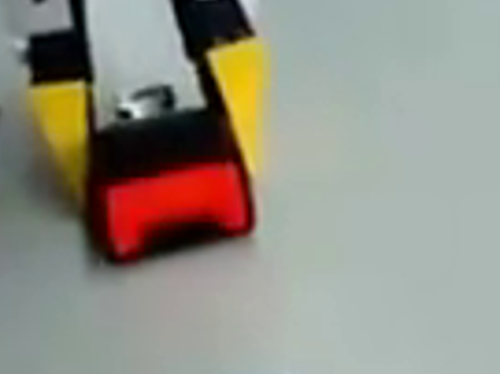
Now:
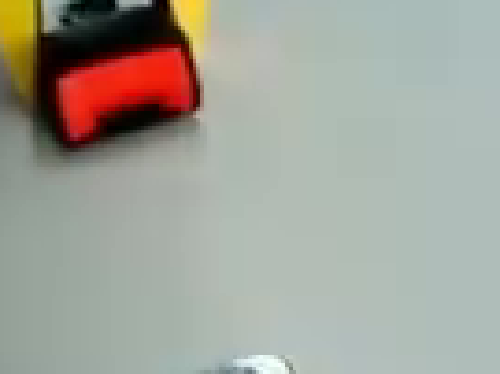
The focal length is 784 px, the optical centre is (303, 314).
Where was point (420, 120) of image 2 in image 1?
[479, 235]
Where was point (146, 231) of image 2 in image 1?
[179, 350]
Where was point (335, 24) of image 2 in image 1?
[398, 130]
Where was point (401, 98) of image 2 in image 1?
[462, 211]
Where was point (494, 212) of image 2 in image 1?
out of view
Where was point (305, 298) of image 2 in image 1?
out of view
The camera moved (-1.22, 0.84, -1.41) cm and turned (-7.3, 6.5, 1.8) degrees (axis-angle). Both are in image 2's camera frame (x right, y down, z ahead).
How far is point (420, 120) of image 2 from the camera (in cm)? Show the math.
In image 1: (479, 235)
Lens distortion: too large to triangulate
Depth by eye ~ 25.5 cm
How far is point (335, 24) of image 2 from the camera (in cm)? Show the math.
In image 1: (398, 130)
Lens distortion: too large to triangulate
Depth by eye ~ 31.4 cm
